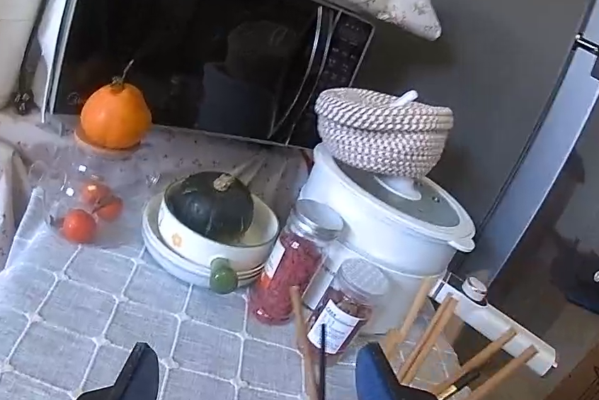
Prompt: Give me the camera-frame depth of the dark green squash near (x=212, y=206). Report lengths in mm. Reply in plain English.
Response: The camera sees the dark green squash near (x=212, y=206) at a depth of 514 millimeters.

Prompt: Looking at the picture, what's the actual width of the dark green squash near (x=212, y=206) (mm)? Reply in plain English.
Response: A gripper closing on the dark green squash near (x=212, y=206) needs an opening of about 109 millimeters.

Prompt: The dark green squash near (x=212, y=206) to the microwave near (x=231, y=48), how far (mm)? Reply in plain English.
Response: The microwave near (x=231, y=48) lies at a distance from the dark green squash near (x=212, y=206) of about 232 millimeters.

